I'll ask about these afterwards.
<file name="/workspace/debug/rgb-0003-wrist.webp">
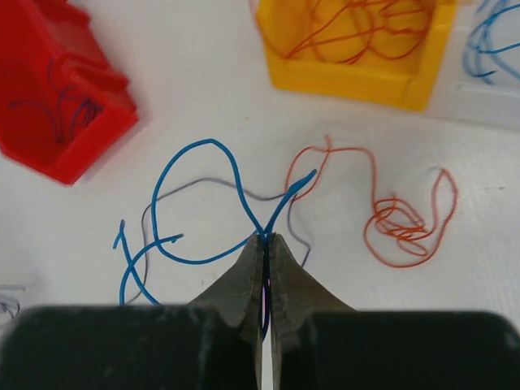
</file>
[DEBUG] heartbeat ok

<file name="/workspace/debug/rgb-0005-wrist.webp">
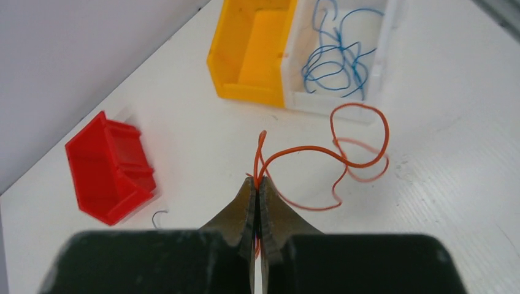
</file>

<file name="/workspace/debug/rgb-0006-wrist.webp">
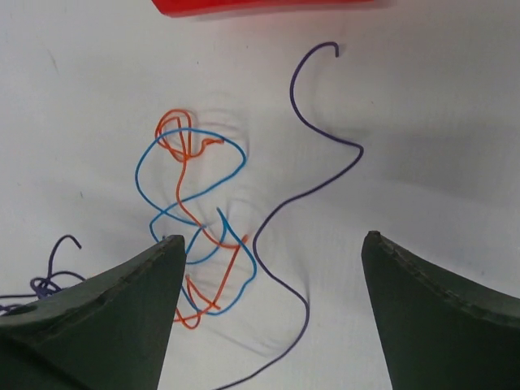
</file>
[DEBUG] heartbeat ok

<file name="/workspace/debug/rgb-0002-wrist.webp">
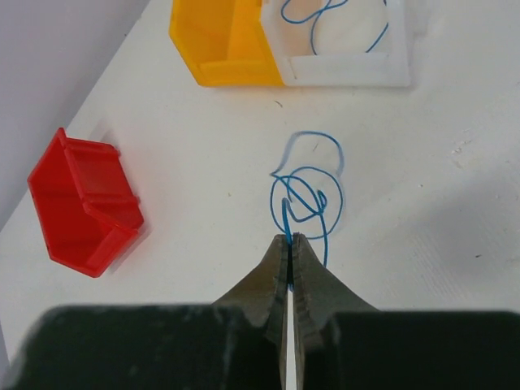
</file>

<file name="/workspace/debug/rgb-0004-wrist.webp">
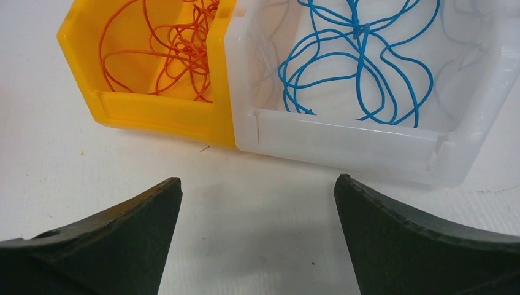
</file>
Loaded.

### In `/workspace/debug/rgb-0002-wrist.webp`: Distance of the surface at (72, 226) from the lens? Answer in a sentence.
The distance between the lens and the surface at (72, 226) is 54.5cm.

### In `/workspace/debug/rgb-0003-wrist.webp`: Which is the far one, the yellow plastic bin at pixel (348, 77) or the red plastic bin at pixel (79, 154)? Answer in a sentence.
Seen from the camera, of the yellow plastic bin at pixel (348, 77) and the red plastic bin at pixel (79, 154) the further one is the red plastic bin.

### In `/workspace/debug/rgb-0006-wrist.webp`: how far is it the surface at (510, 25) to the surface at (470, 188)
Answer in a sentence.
distance from the surface at (510, 25) to the surface at (470, 188) is roughly 6.7cm

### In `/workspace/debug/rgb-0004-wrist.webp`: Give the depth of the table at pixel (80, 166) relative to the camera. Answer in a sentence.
The table at pixel (80, 166) lies at roughly 23.2cm from the camera.

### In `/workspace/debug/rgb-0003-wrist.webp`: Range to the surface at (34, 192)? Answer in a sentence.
The z-distance from the camera to the surface at (34, 192) is 44.7cm.

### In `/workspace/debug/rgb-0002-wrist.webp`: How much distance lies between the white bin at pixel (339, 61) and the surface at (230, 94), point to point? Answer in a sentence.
The surface at (230, 94) lies at a distance from the white bin at pixel (339, 61) of about 16.8cm.

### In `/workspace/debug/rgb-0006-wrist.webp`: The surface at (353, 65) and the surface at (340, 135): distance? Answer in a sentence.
Going straight from the surface at (353, 65) to the surface at (340, 135) covers 3.5cm.

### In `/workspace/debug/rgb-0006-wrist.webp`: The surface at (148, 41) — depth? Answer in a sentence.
The estimated depth of the surface at (148, 41) from the camera is 24.8cm.

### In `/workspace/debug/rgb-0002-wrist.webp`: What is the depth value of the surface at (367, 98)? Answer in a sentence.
The surface at (367, 98) has a depth from the camera of 32.0cm.

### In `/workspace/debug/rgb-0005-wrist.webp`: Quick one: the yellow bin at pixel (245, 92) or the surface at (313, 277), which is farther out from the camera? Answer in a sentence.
Between the surface at (313, 277) and the yellow bin at pixel (245, 92), the object deeper in the scene is the yellow bin at pixel (245, 92).

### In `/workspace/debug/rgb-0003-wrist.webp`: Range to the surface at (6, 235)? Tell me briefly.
The surface at (6, 235) sits 47.4cm from the camera.

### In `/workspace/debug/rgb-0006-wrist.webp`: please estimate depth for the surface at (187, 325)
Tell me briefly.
The surface at (187, 325) appears at a camera distance of 27.5cm.

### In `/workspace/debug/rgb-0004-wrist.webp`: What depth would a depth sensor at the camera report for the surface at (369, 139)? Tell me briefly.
The surface at (369, 139) lies at roughly 12.4cm from the camera.

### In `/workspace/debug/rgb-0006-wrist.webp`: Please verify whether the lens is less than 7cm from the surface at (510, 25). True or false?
False.

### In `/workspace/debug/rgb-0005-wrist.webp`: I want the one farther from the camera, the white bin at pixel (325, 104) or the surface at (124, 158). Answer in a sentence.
For the white bin at pixel (325, 104) versus the surface at (124, 158), the deeper object is the surface at (124, 158).

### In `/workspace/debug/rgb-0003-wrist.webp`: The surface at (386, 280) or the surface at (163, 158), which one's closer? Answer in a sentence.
Checking the surface at (163, 158) against the surface at (386, 280), the one with less depth is the surface at (386, 280).

